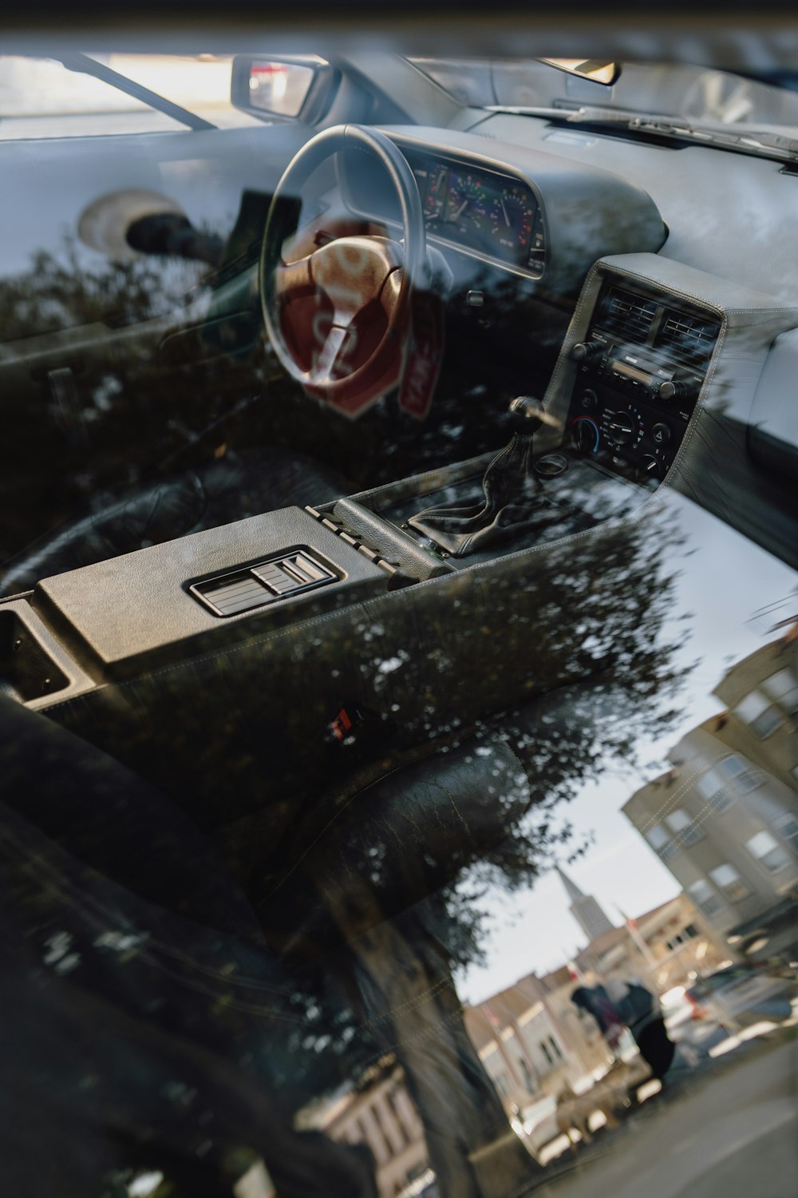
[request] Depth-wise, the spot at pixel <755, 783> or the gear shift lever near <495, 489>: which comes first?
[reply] The spot at pixel <755, 783> sits closer.
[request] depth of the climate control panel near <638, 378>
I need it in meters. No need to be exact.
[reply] 2.06 m.
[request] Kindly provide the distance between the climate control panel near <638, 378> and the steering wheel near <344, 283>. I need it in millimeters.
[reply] Estimated: 419 mm.
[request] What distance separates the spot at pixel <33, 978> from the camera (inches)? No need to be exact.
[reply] Close to 44 in.
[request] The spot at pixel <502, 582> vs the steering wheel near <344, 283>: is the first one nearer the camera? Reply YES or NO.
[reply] YES.
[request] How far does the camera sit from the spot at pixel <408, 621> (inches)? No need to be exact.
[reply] Close to 67 in.
